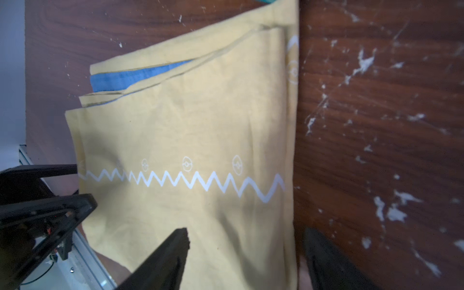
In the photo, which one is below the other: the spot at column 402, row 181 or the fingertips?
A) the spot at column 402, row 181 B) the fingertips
B

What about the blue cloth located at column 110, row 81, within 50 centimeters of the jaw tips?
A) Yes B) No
A

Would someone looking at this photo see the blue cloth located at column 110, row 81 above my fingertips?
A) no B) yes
B

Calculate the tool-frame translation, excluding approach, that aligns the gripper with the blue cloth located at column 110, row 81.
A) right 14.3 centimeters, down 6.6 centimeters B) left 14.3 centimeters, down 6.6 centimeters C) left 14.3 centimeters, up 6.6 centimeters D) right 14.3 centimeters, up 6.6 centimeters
C

